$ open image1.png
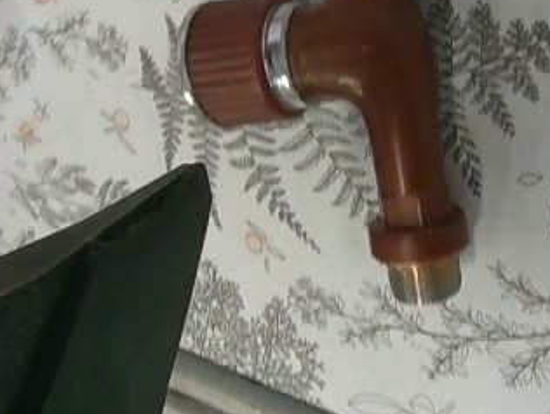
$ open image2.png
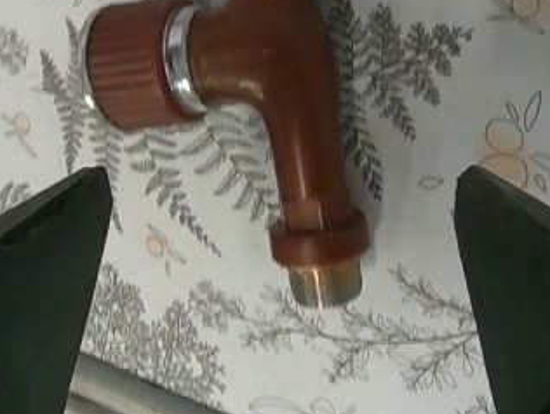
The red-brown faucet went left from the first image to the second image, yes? Yes.
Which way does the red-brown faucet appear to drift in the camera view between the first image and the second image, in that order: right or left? Left.
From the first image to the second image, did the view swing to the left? No.
